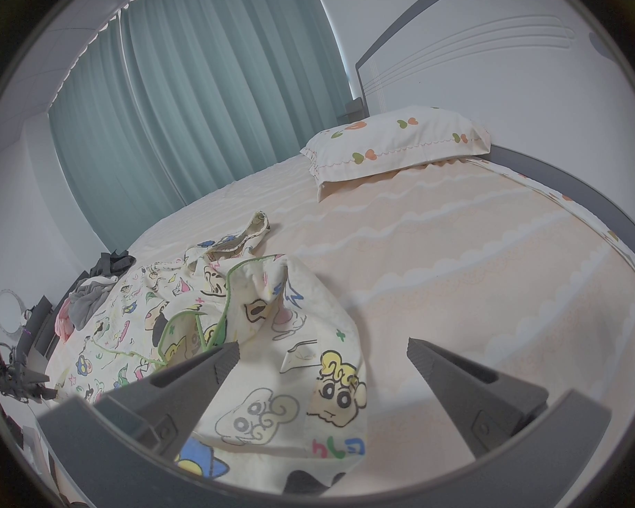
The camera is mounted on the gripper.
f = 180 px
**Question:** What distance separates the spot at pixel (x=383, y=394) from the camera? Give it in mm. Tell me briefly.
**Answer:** The spot at pixel (x=383, y=394) sits 79 millimeters from the camera.

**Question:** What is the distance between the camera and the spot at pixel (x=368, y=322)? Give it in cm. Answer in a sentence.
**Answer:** The camera sees the spot at pixel (x=368, y=322) at a depth of 11.5 centimeters.

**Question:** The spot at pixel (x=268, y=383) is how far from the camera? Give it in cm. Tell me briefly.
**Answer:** The depth of the spot at pixel (x=268, y=383) is 9.3 centimeters.

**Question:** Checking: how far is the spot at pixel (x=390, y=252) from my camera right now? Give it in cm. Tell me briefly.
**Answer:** The depth of the spot at pixel (x=390, y=252) is 16.0 centimeters.

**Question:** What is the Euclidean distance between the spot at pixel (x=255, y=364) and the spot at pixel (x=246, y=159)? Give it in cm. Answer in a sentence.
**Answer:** The 3D distance between the spot at pixel (x=255, y=364) and the spot at pixel (x=246, y=159) comes to 150.8 centimeters.

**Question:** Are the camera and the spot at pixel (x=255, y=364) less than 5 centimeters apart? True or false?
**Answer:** False

